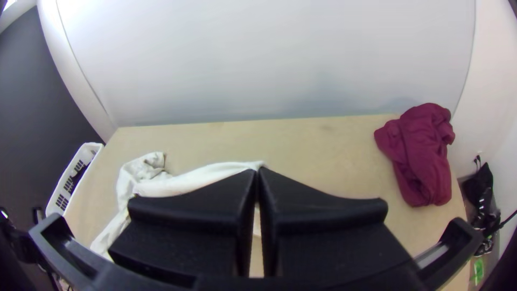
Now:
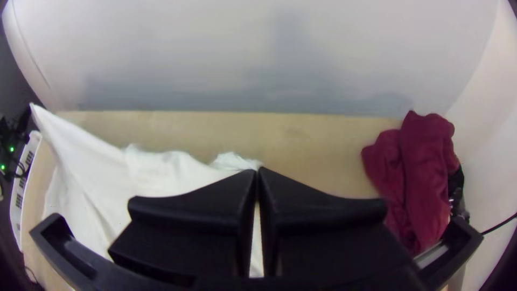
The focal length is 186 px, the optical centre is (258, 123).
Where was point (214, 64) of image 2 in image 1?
[268, 88]
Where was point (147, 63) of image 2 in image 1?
[214, 88]
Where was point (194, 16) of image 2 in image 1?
[253, 54]
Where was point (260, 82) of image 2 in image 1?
[302, 99]
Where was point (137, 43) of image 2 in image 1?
[207, 72]
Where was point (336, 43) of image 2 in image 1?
[351, 65]
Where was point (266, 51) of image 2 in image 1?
[304, 76]
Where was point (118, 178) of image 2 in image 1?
[198, 164]
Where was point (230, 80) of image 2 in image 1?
[280, 100]
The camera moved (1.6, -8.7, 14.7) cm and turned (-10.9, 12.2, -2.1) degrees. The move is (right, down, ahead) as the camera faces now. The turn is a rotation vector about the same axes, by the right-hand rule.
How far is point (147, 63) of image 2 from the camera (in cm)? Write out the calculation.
In image 1: (214, 88)
Lens distortion: too large to triangulate
Depth by eye ≈ 39.5 cm
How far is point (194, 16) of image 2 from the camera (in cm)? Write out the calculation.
In image 1: (253, 54)
Lens distortion: too large to triangulate
Depth by eye ≈ 30.4 cm
